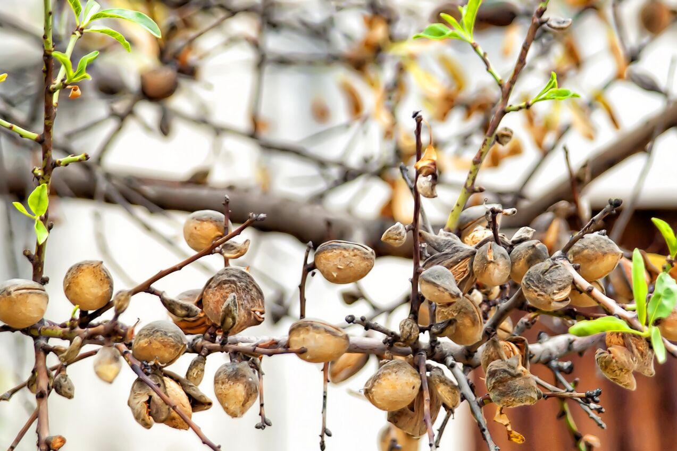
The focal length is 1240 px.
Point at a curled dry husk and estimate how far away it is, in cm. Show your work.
Position in the image: (243, 298)
Endpoints: (208, 280), (263, 317)
Apparent span = √((263 − 208)² + (317 − 280)²) = 66 px
Actual span ≈ 3.6 cm
Distance = focal length × actual span / apparent span = 1240 × 3.6 / 66 = 67.6 cm
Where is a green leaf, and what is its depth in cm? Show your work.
Position in the image: (639, 286)
Endpoints: (636, 248), (642, 324)
Apparent span = √((642 − 636)² + (324 − 248)²) = 76 px
Actual span ≈ 3.7 cm
Distance = focal length × actual span / apparent span = 1240 × 3.7 / 76 = 60.4 cm
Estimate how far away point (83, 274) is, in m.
0.660
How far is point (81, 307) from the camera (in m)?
0.666
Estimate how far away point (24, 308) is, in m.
0.647
